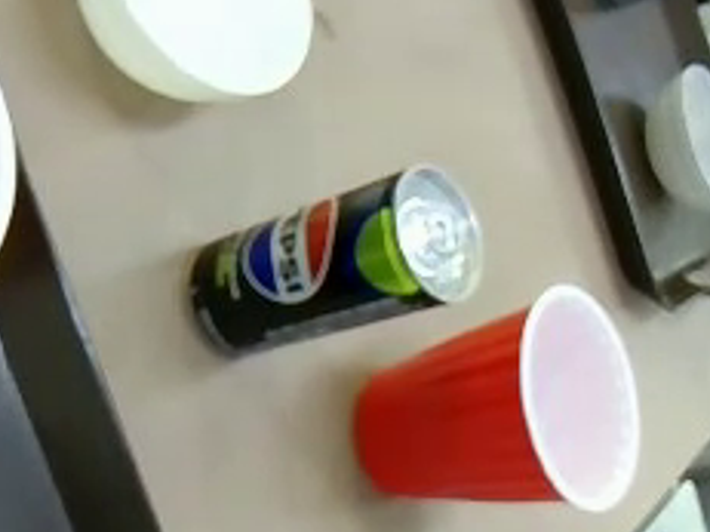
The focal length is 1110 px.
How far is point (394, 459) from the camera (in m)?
0.497
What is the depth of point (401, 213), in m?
0.389
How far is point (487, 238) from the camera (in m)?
0.637
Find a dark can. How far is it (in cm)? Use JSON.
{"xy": [391, 244], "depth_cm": 38.8}
